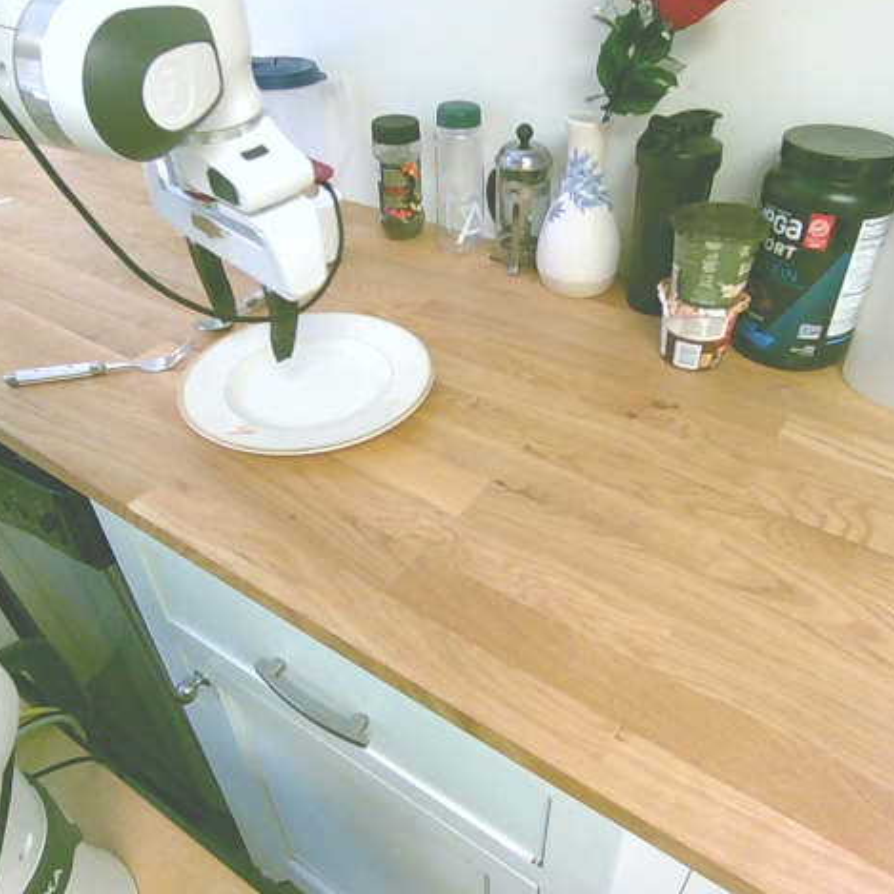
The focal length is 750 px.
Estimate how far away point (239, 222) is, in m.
0.588
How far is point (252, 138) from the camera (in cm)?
55.3
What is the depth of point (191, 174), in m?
0.549
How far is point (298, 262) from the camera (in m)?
0.574
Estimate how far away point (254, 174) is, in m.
0.535
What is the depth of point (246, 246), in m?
0.596
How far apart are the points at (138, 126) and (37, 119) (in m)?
0.063
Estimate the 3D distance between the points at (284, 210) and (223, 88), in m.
0.091
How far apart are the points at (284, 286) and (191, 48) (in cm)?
17.9
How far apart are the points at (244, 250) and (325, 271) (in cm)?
6.7
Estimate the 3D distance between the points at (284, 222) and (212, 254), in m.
0.156
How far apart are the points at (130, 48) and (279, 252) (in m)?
0.167
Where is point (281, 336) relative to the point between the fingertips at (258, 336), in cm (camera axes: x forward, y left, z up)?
-5.2, -3.5, -0.7
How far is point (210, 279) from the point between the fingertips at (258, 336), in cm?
6.6
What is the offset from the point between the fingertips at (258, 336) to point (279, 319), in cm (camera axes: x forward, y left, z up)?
-6.9, -3.8, 0.6
